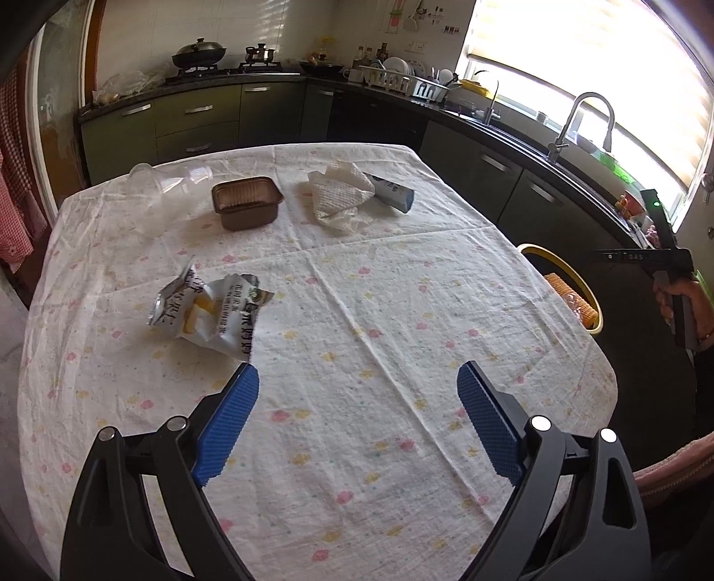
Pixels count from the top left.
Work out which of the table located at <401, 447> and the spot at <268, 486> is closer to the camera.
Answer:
the spot at <268, 486>
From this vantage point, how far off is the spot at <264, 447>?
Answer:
roughly 126 millimeters
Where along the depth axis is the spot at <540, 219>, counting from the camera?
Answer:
roughly 672 millimeters
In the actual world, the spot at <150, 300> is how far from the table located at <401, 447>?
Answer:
roughly 206 millimeters
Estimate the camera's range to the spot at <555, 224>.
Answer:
roughly 637 millimeters
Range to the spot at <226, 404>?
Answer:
roughly 79 millimeters
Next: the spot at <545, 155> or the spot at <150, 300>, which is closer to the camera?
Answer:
the spot at <150, 300>
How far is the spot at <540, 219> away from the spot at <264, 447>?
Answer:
roughly 875 millimeters
